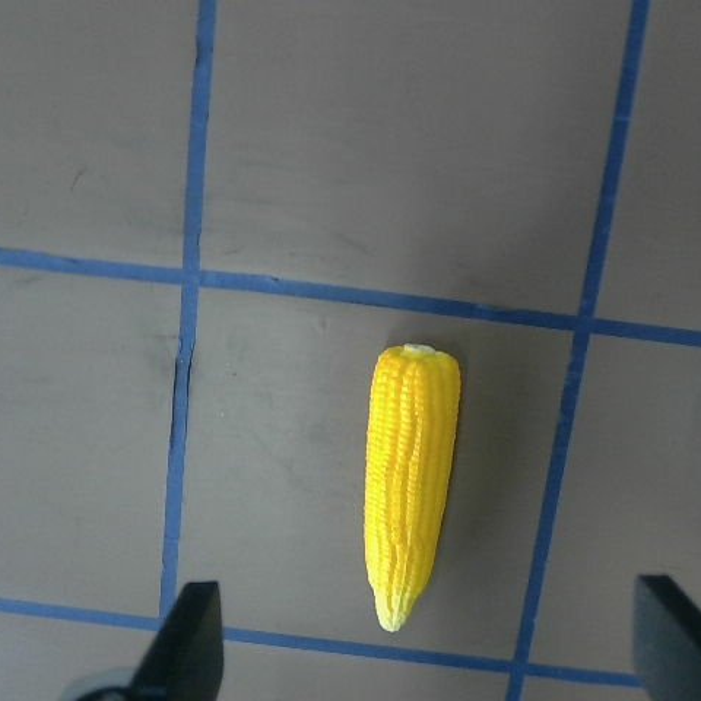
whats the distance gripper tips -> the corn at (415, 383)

217 millimeters

